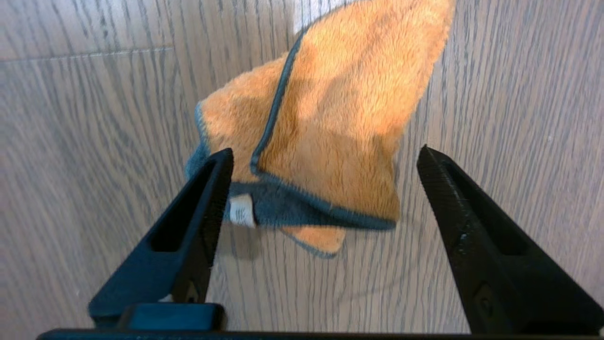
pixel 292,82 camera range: 6.7 in.
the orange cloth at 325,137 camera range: 6.2 in.
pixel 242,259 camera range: 9.7 in.
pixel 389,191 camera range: 5.9 in.
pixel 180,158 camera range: 8.3 in.
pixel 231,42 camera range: 7.2 in.
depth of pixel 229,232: 9.2 in.
